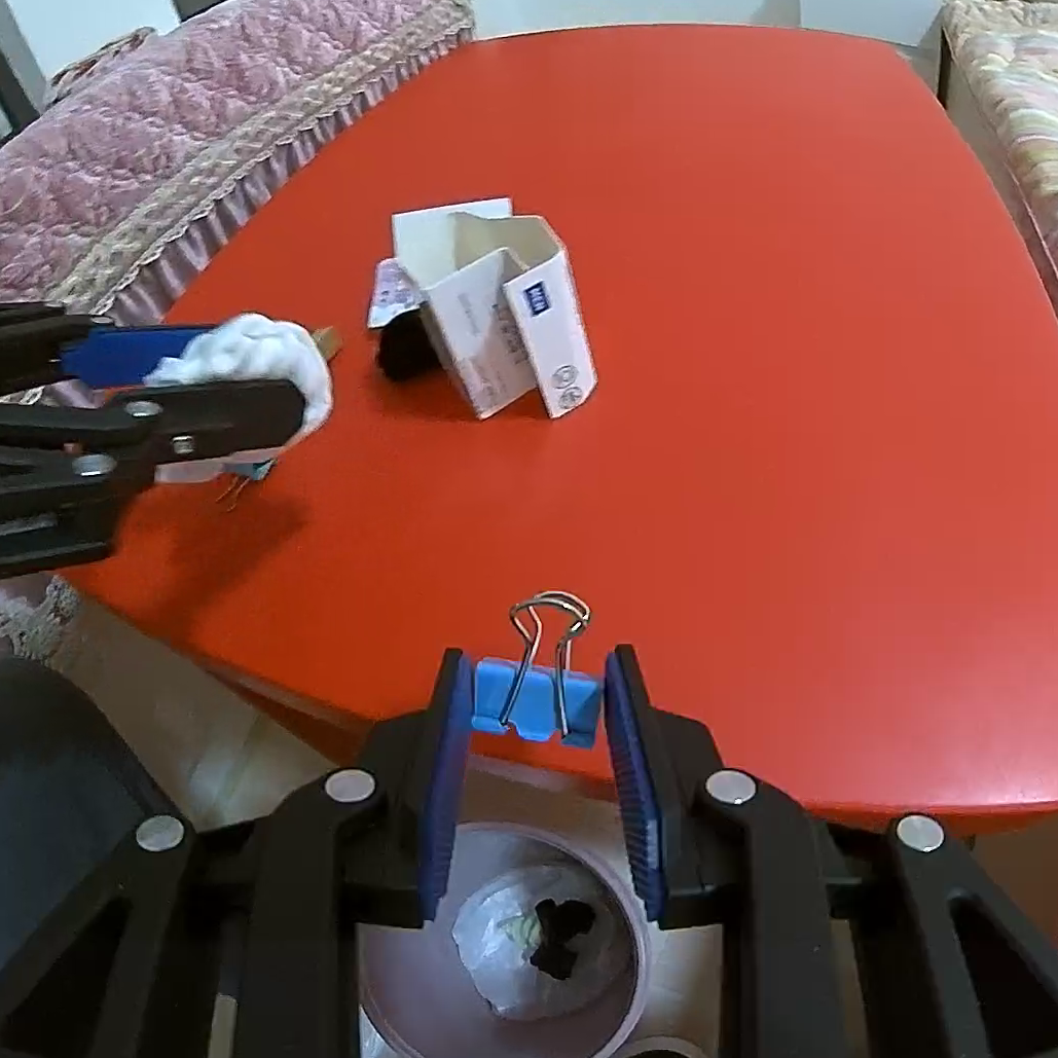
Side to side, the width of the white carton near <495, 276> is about 5.1 centimetres.
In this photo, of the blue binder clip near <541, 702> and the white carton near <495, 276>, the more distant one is the white carton.
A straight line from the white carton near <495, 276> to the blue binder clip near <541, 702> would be 14.6 centimetres long.
